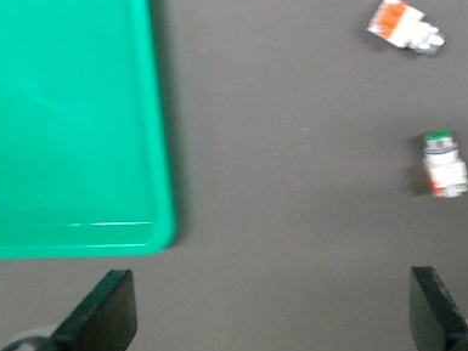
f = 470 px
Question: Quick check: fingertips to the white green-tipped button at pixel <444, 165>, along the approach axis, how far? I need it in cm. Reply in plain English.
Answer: The forward distance from the fingertips along the gripper's pointing direction to the white green-tipped button at pixel <444, 165> is 29.8 centimeters.

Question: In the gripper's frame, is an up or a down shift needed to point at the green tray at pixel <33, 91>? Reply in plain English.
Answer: For pointing at the green tray at pixel <33, 91>, the required vertical shift in the gripper frame is up.

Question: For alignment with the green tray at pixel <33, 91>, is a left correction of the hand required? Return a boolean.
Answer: True

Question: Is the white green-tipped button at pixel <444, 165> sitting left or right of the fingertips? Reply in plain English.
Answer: To line up with the white green-tipped button at pixel <444, 165>, the gripper must shift right.

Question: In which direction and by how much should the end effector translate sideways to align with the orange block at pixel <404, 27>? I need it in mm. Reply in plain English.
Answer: The side-to-side move that centers the gripper on the orange block at pixel <404, 27> is 102 millimeters to the right.

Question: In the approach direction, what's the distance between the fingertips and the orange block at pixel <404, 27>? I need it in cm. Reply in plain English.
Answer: Only counting the approach direction, the orange block at pixel <404, 27> is forward of the fingertip plane by 28.3 centimeters.

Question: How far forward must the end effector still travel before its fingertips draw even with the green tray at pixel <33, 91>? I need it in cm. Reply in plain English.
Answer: In the gripper's forward direction, the gap from the tips to the green tray at pixel <33, 91> measures 33.0 centimeters.

